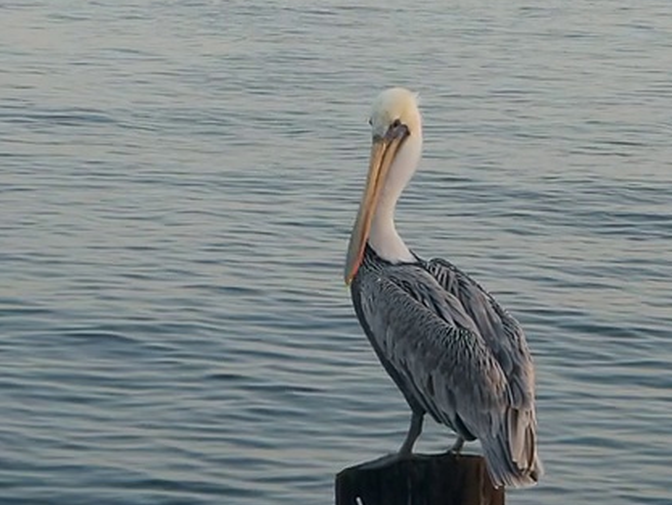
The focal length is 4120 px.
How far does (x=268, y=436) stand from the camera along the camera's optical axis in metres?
18.6

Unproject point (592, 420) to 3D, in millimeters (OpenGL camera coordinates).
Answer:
(1197, -783, -19256)

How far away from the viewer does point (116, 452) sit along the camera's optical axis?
18.0 m

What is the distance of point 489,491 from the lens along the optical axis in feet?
35.3

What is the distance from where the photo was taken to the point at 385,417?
757 inches

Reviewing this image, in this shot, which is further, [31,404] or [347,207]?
[347,207]

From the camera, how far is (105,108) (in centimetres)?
3634

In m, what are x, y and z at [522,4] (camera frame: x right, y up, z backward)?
(2.41, 3.20, -53.12)

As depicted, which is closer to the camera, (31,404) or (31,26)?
(31,404)

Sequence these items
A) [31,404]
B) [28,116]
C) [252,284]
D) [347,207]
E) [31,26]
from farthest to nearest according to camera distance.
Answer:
[31,26] → [28,116] → [347,207] → [252,284] → [31,404]

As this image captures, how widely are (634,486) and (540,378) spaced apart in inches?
124

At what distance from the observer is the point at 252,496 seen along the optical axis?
17024 mm

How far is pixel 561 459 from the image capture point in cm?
1819

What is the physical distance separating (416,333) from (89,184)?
1680cm

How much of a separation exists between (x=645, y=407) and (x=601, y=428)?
729 millimetres

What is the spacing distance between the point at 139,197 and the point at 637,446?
34.8 feet

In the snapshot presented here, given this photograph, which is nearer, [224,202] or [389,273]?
[389,273]

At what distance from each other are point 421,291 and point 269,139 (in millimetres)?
20166

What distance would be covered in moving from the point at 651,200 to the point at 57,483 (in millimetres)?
12885

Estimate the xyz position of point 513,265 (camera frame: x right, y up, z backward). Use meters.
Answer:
(1.10, -0.08, -25.48)

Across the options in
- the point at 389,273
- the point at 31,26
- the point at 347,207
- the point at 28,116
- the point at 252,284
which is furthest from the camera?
the point at 31,26

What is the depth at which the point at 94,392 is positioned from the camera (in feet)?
64.9

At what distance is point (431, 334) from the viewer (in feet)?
42.7
